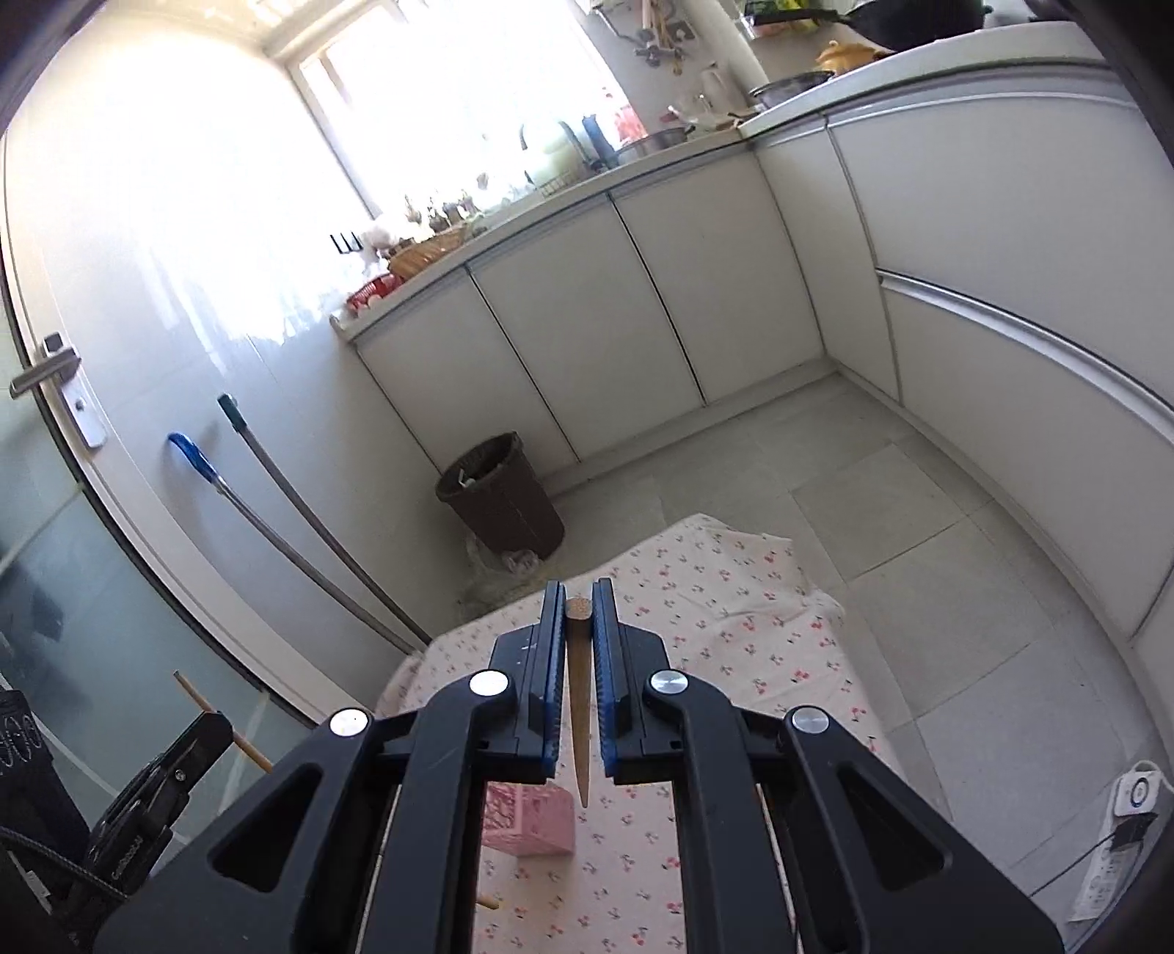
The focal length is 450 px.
Query: Depth of the pink slotted holder located at (x=529, y=819) from the viewer?
Result: Close to 29.5 cm.
Query: Looking at the picture, what's the actual width of the brown waste bin located at (x=503, y=496)?
Result: roughly 22.2 cm
Query: Distance between the brown waste bin located at (x=503, y=496) and the pink slotted holder located at (x=529, y=819) please
Result: approx 82.3 cm
